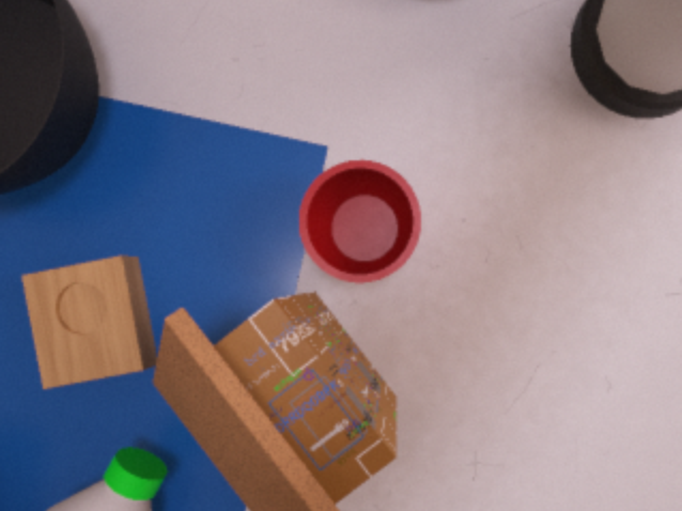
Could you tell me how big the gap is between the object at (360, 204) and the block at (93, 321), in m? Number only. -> 0.11
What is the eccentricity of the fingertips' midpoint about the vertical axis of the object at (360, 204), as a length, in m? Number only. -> 0.10
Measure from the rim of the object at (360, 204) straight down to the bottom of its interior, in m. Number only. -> 0.04
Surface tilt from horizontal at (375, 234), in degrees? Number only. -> 0
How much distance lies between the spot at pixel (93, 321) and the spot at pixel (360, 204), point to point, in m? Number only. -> 0.17
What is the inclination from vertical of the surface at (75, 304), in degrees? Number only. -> 90
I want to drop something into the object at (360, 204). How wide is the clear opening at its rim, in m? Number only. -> 0.06
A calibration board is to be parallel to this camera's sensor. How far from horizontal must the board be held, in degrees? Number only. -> 6
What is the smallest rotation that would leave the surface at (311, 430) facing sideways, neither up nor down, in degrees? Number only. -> 90
